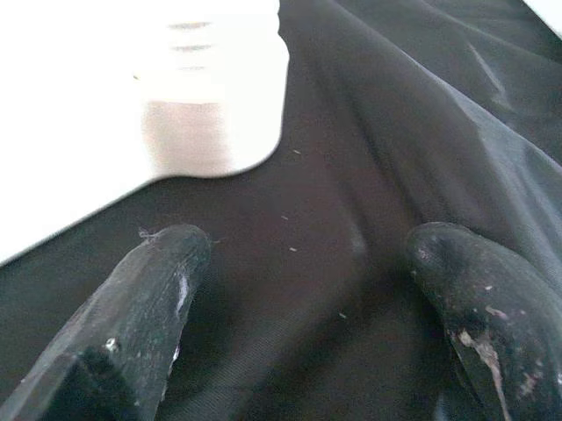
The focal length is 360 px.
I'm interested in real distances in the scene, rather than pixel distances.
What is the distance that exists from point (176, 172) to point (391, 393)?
0.089 m

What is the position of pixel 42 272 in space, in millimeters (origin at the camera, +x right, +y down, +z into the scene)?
(-69, 19, 102)

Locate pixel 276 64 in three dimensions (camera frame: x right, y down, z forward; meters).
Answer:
(-0.001, -0.043, 0.108)

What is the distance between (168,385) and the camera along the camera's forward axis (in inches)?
3.21

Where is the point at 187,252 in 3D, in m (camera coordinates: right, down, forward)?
(-0.021, 0.010, 0.080)

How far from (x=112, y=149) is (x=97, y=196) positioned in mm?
19

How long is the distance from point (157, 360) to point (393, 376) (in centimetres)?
5.6

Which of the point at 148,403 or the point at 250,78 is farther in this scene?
the point at 250,78

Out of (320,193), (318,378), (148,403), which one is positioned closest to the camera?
(148,403)

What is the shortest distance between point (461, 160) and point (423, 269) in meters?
0.046

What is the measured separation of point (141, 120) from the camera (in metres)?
0.118

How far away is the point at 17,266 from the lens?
0.337 ft

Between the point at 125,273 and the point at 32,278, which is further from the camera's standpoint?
the point at 32,278

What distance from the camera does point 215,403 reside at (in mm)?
82

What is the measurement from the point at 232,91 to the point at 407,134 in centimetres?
6.5

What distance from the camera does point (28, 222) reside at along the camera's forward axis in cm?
11.1

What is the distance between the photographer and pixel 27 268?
0.102 m

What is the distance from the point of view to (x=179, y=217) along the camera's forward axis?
4.45 inches

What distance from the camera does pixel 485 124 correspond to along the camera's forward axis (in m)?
0.121

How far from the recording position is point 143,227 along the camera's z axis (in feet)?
0.362

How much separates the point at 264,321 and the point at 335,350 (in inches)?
0.78

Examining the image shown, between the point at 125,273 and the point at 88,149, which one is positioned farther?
the point at 88,149

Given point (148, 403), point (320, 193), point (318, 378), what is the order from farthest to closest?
point (320, 193)
point (318, 378)
point (148, 403)
